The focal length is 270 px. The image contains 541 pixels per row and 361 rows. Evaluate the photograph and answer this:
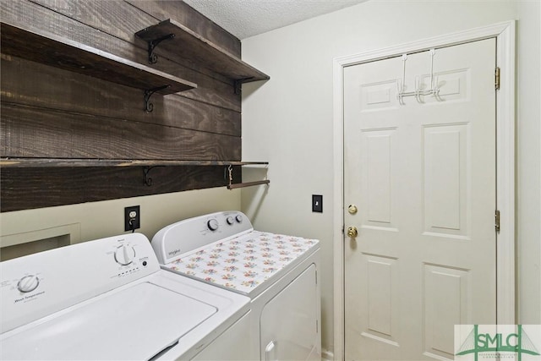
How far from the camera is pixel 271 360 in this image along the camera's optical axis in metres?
1.17

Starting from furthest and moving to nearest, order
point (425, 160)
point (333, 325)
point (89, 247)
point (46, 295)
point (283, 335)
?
point (333, 325) → point (425, 160) → point (283, 335) → point (89, 247) → point (46, 295)

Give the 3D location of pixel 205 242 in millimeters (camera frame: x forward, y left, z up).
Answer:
(1582, 374, -357)

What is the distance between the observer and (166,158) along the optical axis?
63.6 inches

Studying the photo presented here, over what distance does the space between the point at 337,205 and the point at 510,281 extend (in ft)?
3.17

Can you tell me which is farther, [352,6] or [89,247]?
[352,6]

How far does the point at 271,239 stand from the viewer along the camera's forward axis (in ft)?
5.75

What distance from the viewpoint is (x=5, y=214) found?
3.33ft

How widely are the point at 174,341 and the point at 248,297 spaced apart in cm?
33

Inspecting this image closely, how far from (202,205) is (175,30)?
3.45 feet

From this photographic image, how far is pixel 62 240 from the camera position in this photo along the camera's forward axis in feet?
3.93

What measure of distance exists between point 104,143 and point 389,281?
1811 mm

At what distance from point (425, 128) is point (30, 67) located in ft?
6.35

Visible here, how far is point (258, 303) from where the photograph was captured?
43.1 inches

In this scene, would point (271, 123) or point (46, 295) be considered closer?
point (46, 295)

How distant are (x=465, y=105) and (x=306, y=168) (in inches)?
39.1

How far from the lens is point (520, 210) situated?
1353 mm

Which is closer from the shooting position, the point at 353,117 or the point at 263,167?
the point at 353,117

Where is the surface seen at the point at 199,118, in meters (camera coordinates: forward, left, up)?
(1.83, 0.48, 0.41)

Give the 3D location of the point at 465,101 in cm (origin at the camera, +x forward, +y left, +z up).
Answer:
(150, -107, 43)

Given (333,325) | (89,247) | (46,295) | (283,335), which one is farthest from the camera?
(333,325)

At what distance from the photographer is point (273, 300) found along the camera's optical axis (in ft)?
3.93

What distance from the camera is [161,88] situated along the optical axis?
1.46 meters
